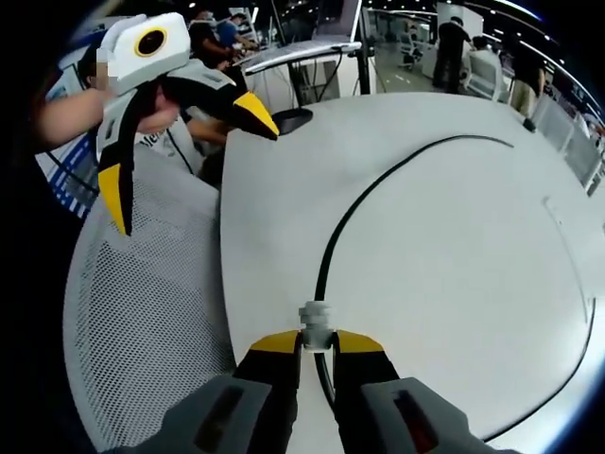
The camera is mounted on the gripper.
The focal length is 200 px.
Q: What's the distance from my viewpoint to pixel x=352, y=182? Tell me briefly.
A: It's about 10.1 in away.
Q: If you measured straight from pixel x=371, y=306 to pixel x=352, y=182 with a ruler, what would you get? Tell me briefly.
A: It comes to 6.3 in.
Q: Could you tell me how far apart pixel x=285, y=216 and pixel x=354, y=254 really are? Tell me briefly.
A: Roughly 3.8 in in a straight line.
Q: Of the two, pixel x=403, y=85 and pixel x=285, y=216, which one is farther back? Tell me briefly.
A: Pixel x=403, y=85 is the farther one.
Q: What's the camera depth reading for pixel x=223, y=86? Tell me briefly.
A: Estimated at 4.8 in.
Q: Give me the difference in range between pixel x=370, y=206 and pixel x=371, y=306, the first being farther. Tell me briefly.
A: 2.3 in farther.
